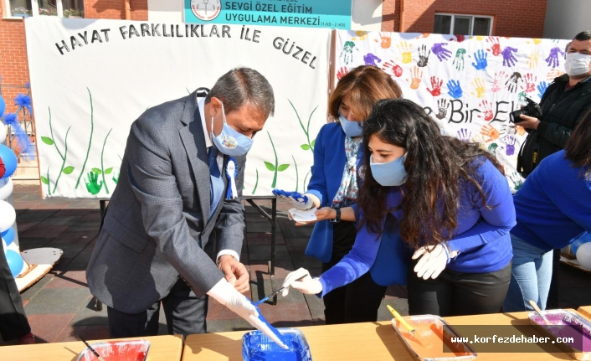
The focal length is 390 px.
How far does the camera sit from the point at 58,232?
4.07 metres

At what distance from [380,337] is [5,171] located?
8.47 feet

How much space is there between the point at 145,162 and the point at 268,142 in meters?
2.03

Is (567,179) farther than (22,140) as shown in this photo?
No

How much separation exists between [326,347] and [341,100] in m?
1.10

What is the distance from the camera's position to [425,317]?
4.20 ft

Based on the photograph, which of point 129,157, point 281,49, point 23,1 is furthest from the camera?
point 23,1

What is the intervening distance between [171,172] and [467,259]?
1105mm

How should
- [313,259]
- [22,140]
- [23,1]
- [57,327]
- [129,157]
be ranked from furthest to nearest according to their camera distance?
[23,1] → [22,140] → [313,259] → [57,327] → [129,157]

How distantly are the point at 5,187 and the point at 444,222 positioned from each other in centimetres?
298

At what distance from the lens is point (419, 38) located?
132 inches

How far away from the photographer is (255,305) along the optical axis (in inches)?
47.8

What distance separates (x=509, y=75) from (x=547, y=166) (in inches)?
91.8

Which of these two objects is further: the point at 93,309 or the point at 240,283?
the point at 93,309

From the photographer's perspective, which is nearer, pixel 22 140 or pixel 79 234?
pixel 79 234

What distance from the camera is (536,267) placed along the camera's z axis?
178cm

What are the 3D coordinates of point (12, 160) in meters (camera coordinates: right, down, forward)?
(-1.94, -0.14, 2.70)

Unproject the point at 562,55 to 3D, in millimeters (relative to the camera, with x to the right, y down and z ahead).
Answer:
(2461, -1148, 3623)

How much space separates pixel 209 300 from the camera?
2.83m

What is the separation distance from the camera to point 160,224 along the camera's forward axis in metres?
1.22

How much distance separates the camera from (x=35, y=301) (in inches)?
108

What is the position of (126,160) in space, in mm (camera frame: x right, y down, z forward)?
(-569, -68, 1329)

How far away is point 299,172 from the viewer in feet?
10.9
